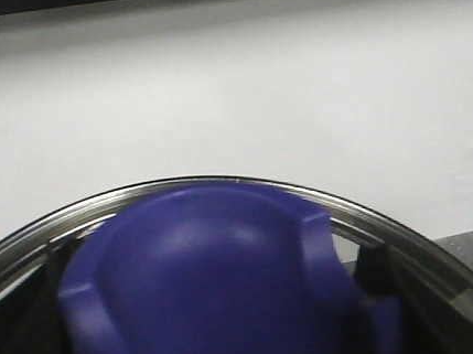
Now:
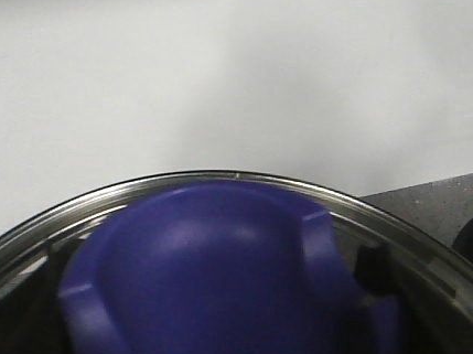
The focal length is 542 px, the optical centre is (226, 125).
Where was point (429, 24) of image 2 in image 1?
[415, 94]
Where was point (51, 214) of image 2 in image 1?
moved
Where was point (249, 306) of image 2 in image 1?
moved
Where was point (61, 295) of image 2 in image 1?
on the gripper
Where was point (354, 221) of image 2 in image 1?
moved
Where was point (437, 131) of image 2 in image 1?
[428, 194]
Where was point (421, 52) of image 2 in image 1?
[409, 120]
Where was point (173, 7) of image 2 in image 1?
[171, 84]
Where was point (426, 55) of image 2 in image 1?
[413, 123]
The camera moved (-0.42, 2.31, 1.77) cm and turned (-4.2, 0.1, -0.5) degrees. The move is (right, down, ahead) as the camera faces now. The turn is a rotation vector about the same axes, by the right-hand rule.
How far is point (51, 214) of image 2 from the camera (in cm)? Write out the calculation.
Same point in image 1: it moved, so can't triangulate
Depth ≈ 17.1 cm
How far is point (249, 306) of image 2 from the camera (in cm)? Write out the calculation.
Same point in image 1: it moved, so can't triangulate
Depth ≈ 10.8 cm
